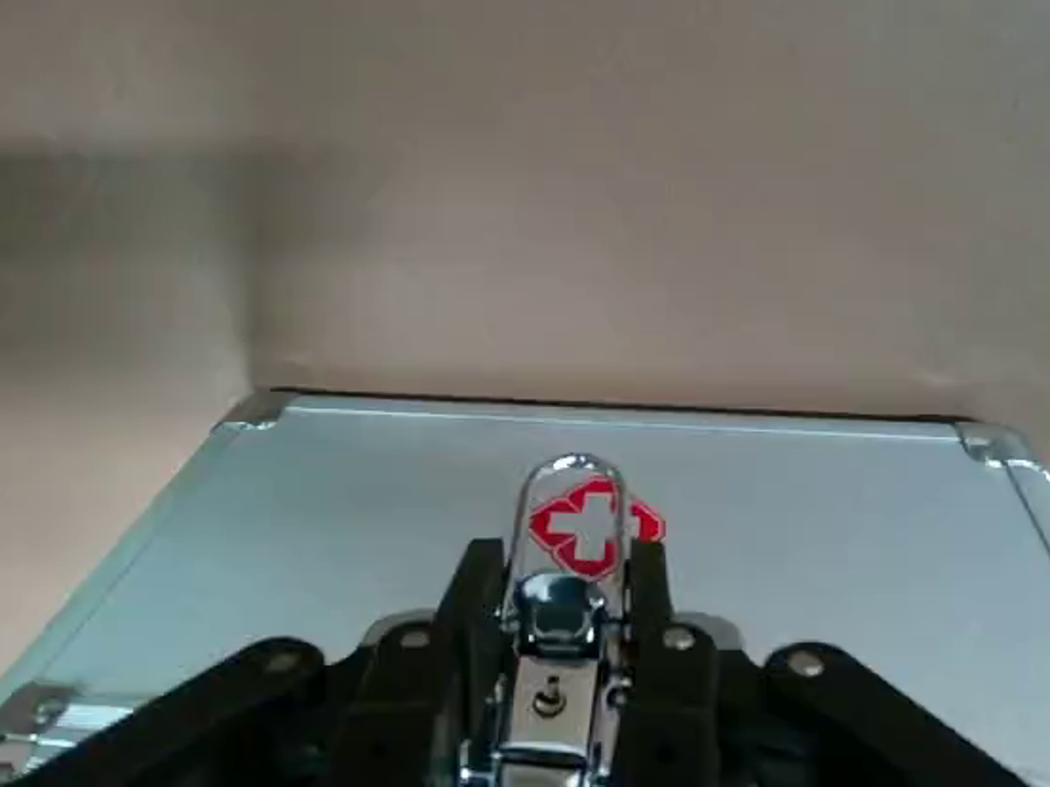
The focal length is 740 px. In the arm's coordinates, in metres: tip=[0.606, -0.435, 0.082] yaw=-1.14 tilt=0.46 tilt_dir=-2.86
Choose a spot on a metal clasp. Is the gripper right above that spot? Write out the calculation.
Metal clasp: at (556, 654)
Going straight down, the gripper lands at: (569, 580)
Gap right in the picture ≈ -0.001 m
Gap up in the picture ≈ -0.002 m
Picture right, in the arm's axes = (cos(yaw), sin(yaw)) = (cos(-1.14), sin(-1.14)) = (0.418, -0.909)
Picture up, in the arm's axes = (-sin(yaw), cos(yaw)) = (0.909, 0.418)
Move = gap right × picture right + gap up × picture up = -0.001 × (0.418, -0.909) + (-0.002) × (0.909, 0.418) = (-0.002, 0.000) m
Target = tip + move = (0.606, -0.435) + (-0.002, 0.000) = (0.604, -0.435) m
Length of the move = √((-0.002)² + 0.000²) = 0.002 m
Lined up (within 0.02 m)? 0.002 < 0.02, so yes
